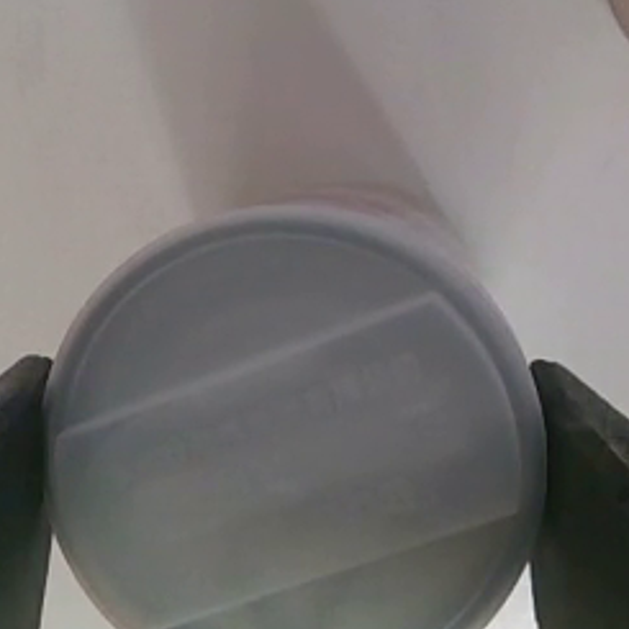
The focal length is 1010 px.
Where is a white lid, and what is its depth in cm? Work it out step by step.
Position in the image: (296, 440)
Edges: (52, 453), (542, 453)
Apparent size = 542 − 52 = 490 px
True size ≈ 6.2 cm
Depth = focal length × true size / apparent size = 1010 × 6.2 / 490 = 12.8 cm
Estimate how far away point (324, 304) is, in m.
0.126
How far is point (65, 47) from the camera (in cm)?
25.6
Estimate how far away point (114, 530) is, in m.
0.130
